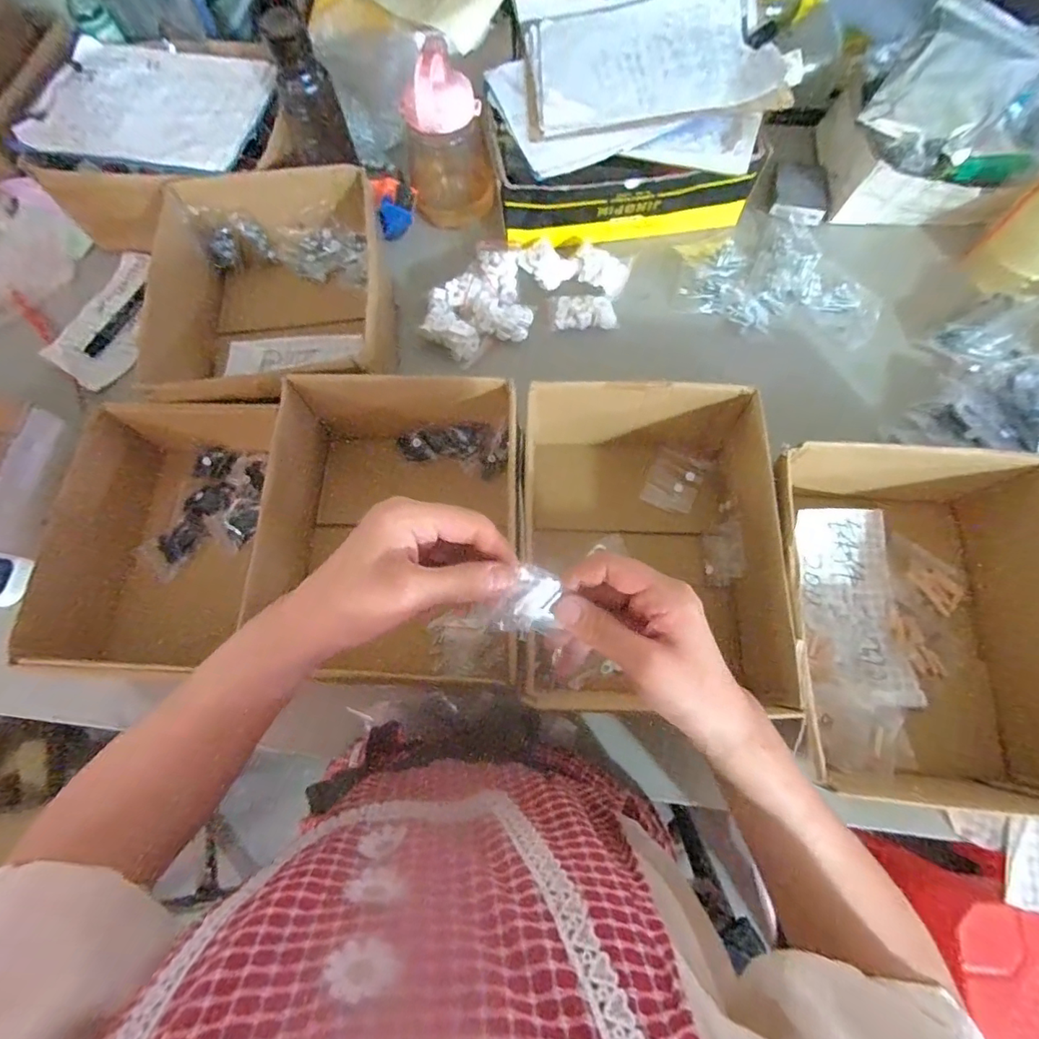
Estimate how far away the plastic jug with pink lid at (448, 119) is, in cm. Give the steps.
Endpoints: (427, 35), (464, 227)
True size ≈ 26.2 cm
Apparent size = √((464 - 427)² + (227 - 35)²) = 196 px
Focal length ≈ 490 px
Depth = focal length × true size / apparent size = 490 × 26.2 / 196 = 65.5 cm
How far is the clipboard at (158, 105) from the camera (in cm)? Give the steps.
Endpoints: (29, 108), (260, 134)
True size ≈ 30.9 cm
Apparent size = √((260 - 29)² + (134 - 108)²) = 232 px
Depth = focal length × true size / apparent size = 490 × 30.9 / 232 = 65.3 cm
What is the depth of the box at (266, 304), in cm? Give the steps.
Endpoints: (143, 302), (395, 304)
True size ≈ 31.3 cm
Apparent size = √((395 - 143)² + (304 - 302)²) = 252 px
Depth = focal length × true size / apparent size = 490 × 31.3 / 252 = 60.9 cm
